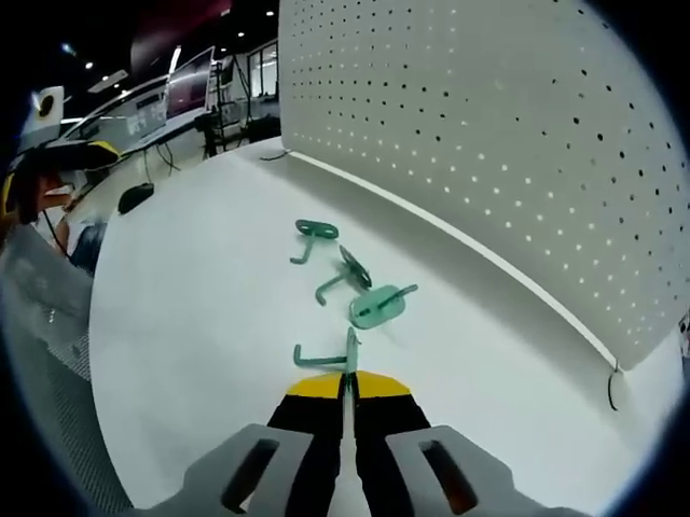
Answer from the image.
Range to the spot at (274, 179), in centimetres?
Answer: about 33.6 centimetres
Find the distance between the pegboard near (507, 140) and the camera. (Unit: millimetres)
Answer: about 144 millimetres
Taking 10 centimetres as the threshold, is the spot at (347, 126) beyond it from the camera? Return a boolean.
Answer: true
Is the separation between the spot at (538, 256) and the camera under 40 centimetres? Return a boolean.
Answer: true
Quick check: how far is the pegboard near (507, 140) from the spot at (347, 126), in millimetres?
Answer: about 214 millimetres
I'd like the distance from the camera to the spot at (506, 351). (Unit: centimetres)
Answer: about 14.4 centimetres
